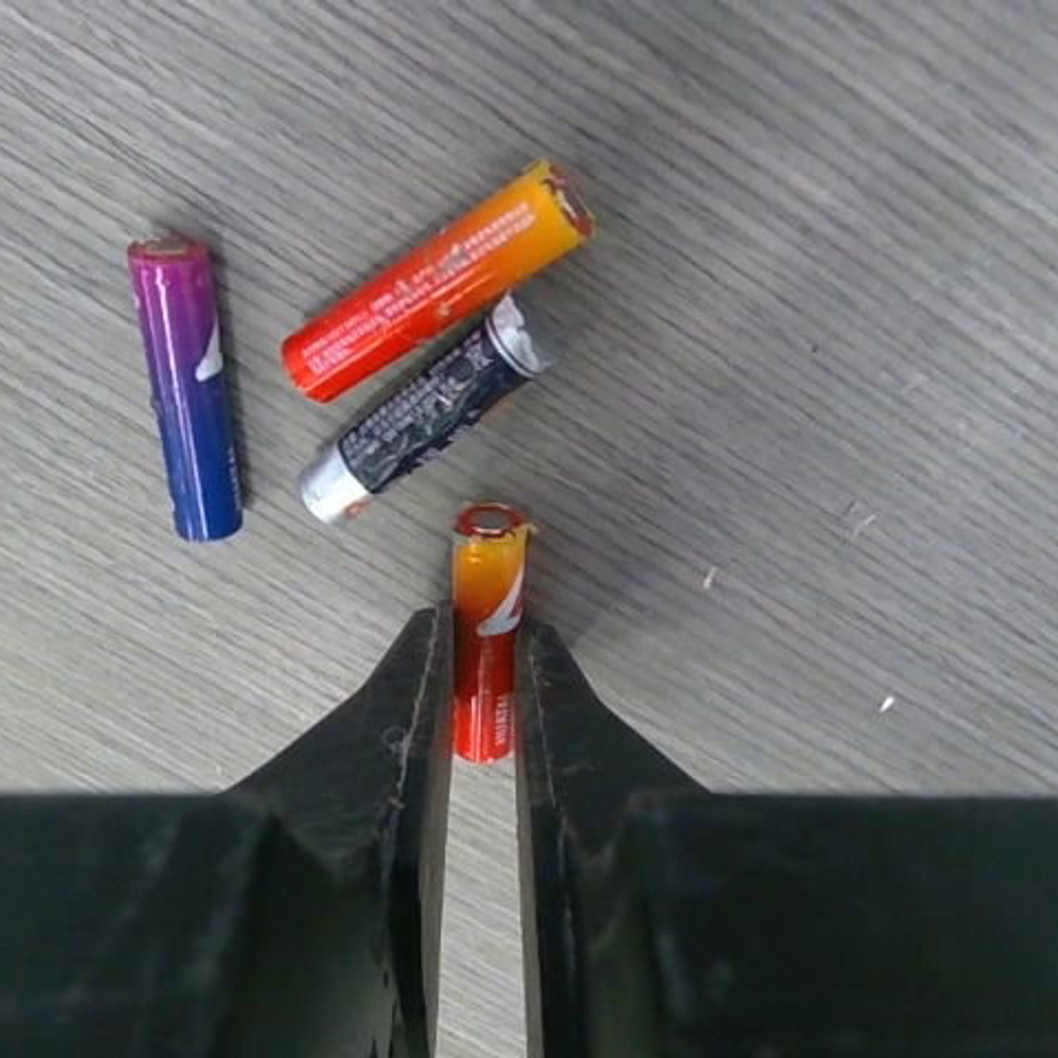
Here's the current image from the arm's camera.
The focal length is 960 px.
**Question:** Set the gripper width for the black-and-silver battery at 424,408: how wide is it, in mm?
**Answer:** 11 mm

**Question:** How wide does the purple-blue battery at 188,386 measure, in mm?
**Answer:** 10 mm

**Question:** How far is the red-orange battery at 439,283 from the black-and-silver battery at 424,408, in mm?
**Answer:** 17 mm

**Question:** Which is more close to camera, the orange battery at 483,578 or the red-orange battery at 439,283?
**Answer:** the red-orange battery

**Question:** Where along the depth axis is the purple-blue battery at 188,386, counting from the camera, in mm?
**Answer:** 130 mm

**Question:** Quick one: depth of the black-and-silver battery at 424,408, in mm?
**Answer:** 125 mm

